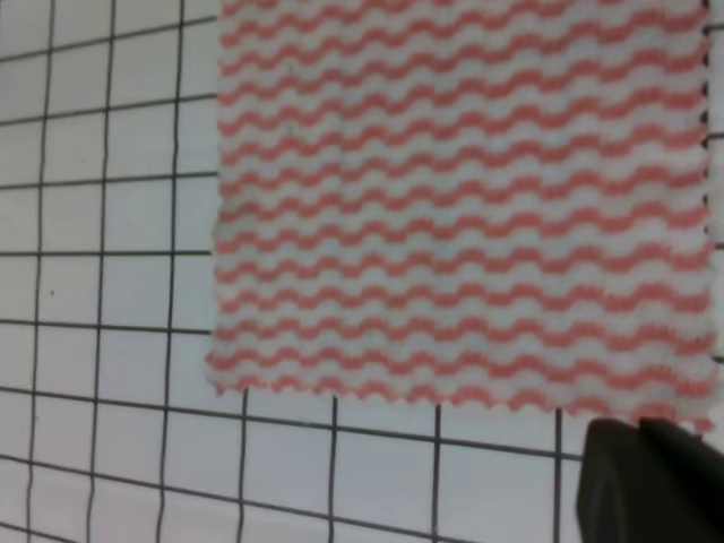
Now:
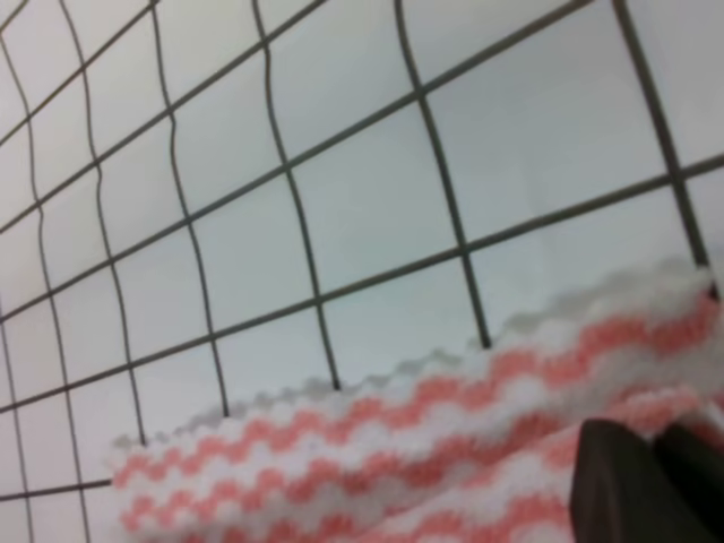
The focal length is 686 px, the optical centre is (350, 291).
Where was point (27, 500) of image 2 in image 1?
[113, 43]
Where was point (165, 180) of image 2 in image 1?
out of view
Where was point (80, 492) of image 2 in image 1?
[176, 33]
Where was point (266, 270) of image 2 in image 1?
out of view
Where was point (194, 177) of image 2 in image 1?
out of view
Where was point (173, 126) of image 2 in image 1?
out of view
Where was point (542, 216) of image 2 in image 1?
out of view
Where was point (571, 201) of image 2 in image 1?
out of view
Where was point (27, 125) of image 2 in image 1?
out of view
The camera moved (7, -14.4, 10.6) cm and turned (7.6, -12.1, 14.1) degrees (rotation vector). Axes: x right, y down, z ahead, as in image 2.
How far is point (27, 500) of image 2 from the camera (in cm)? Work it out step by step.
Same point in image 1: (113, 43)
Lens distortion: small
Without the rotation = (113, 43) rotated by (-7.6, 12.1, -14.1) degrees = (233, 193)
Parallax in y = 193 - 500 = -307 px
Pixels from centre = 193 - 291 = -98 px
Depth = (focal length * move down - pixels from centre * move ahead) / parallax = (686 * (-14.4) - (-98) * 10.6) / (-307) = (-9878.4 - (-1038.8)) / (-307) = -8839.6 / (-307) = 28.8 cm
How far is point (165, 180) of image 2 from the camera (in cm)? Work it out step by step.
Same point in image 1: out of view, so can't triangulate
Depth by eye: about 23.6 cm
